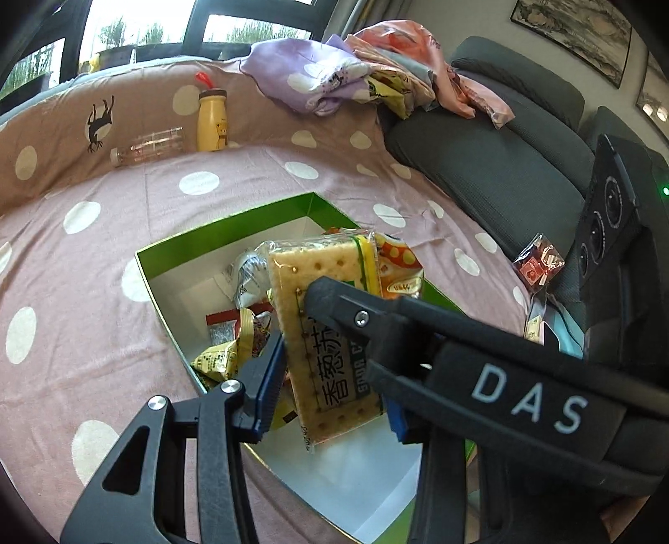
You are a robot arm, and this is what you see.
Determine the additional camera distance of the spot at (265, 337) over the spot at (356, 283). (in centimetres) Answer: about 3.5 centimeters
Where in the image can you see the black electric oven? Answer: black electric oven not found
Where in the image do you see the grey sofa, and how far from the camera (in centimetres)? Answer: (502, 168), 56.6 centimeters
How far away does the spot at (324, 316) sit from the point where this was shot (centimetres)? Answer: about 9.6 centimeters
Give the pixel coordinates of the open green box. Answer: (226, 234)
Check whether the camera can see a yellow bottle. (yes/no) Answer: yes
